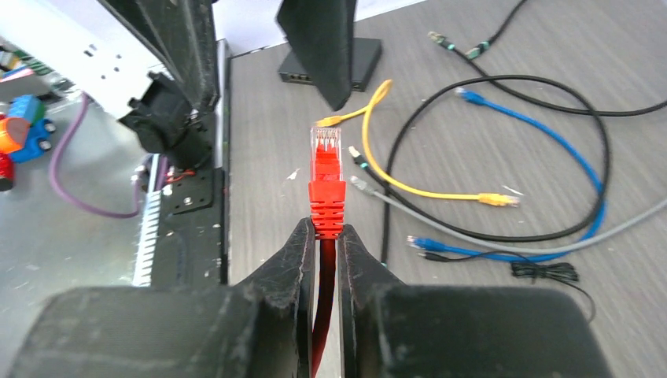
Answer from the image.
Q: distance from camera to pixel x=245, y=162? No need to be exact. Write numbers in words.
A: Twenty-one inches
Q: Please tell me the depth of pixel x=279, y=35 as seen from the camera. No need to be exact. Write numbers in words.
A: Twenty-nine inches
Q: Depth ordering question: pixel x=188, y=52 in front of pixel x=542, y=138 relative to the camera? Reply YES or NO.
A: YES
Q: How far does pixel x=462, y=186 lie from the point of view of this shot? No need to be exact. Write numbers in words.
A: Seventeen inches
Q: Can you tell how far pixel x=423, y=210 is from the camera? No need to be exact. Write numbers in words.
A: Seventeen inches
Q: I need the actual distance from pixel x=542, y=138 to pixel x=599, y=116, not the on-screen one. No need to be exact. Write numbers in words.
A: Three inches
